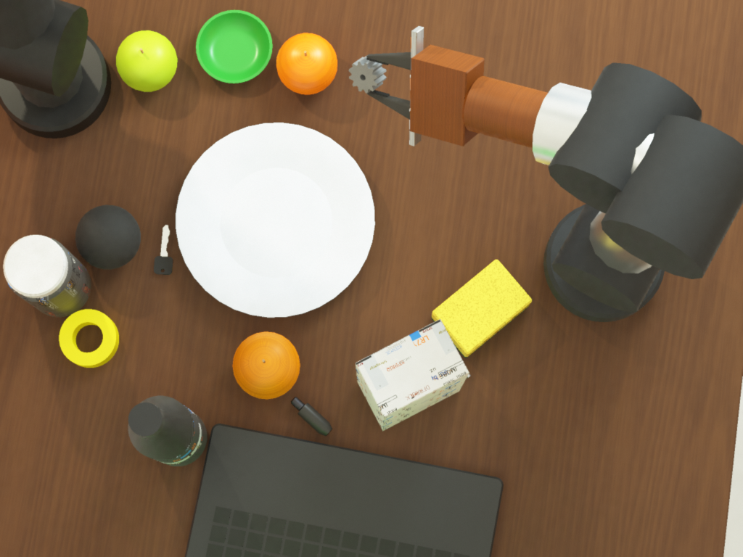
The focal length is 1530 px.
What is the Euclidean distance between the key seen at [163, 257] and the jar seen at [47, 275]? (in m) Just the number. -> 0.16
What is the Euclidean distance between the bowl seen at [234, 46] and the surface at [297, 78]? (in m) Just the number. -> 0.10
What is the Euclidean distance between the surface at [594, 199] and the sponge seen at [482, 307]? (in m) Just the number. -> 0.28
What is the Euclidean distance between the surface at [332, 509] and the surface at [223, 30]? (in m) Just the number. -> 0.53
